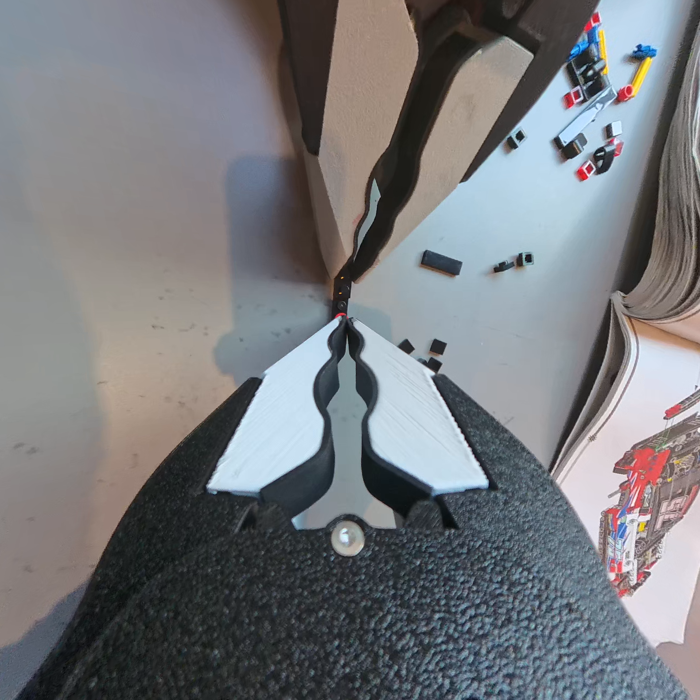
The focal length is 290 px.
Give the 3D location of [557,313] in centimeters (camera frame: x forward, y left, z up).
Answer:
(19.4, -13.7, 2.4)

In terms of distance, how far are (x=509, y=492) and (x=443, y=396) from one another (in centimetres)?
3.1

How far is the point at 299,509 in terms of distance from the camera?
2.81 inches

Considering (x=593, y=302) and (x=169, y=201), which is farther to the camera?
(x=593, y=302)

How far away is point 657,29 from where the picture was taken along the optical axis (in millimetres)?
181

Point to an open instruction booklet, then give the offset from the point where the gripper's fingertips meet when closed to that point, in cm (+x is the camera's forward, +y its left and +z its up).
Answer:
(644, 511), offset (7.7, -23.1, -14.1)

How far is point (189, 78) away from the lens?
0.435 ft

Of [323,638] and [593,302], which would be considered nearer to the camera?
[323,638]

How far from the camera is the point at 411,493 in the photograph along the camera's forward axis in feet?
0.218

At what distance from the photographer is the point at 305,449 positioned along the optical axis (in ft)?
0.236

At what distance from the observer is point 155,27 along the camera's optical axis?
0.127 m

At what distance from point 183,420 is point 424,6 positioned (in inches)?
7.46

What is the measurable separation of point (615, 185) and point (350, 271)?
0.187m

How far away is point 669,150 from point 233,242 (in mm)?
274

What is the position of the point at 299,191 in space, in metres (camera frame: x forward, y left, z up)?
(0.149, 0.026, 0.081)

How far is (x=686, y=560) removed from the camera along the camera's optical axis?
0.254m

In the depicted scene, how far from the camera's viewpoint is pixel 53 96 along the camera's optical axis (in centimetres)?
12.3
